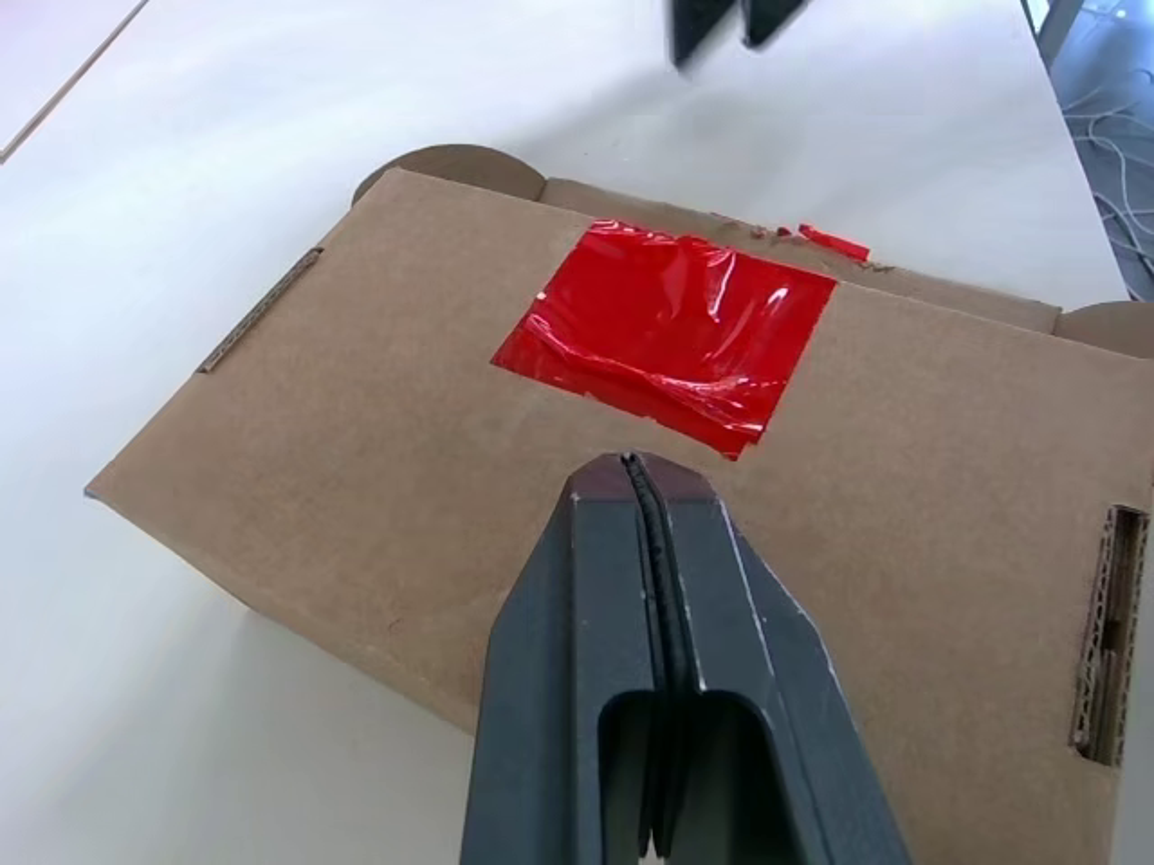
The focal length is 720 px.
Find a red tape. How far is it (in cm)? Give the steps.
Position in the image: (682, 332)
Edges: (553, 278), (789, 371)
Size in the image = sqrt((789 - 553)^2 + (371 - 278)^2) = 254 px
Actual size ≈ 4.6 cm
Distance from the camera = focal length * actual size / size in the image = 720 * 4.6 / 254 = 13.0 cm
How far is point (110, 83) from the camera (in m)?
0.329
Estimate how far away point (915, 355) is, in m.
0.114
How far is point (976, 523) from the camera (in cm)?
9.9
